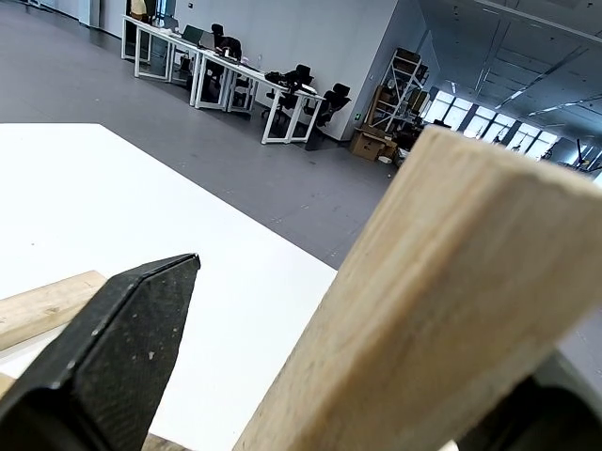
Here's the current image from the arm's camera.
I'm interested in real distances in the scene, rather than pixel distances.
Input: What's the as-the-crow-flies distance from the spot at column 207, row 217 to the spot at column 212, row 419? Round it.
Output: Looks like 30 centimeters.
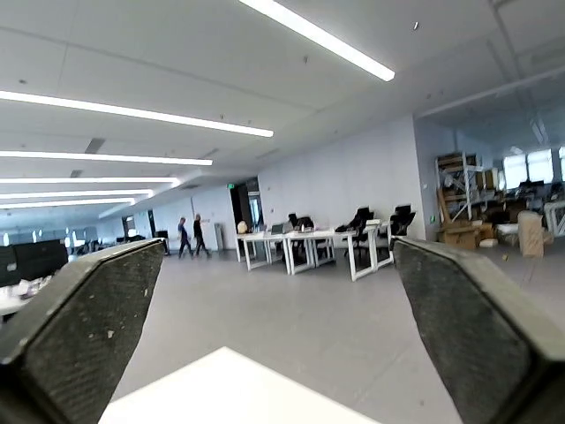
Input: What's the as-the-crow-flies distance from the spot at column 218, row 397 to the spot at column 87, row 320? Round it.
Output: Looks like 62 centimeters.
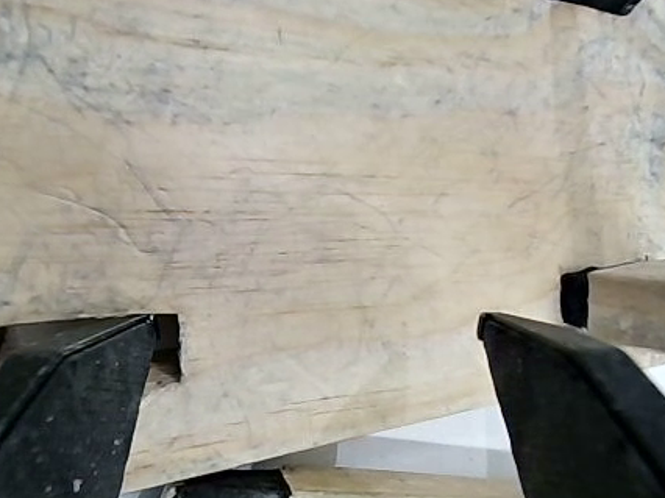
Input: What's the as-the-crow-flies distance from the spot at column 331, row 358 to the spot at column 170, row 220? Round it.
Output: Looks like 5 centimeters.
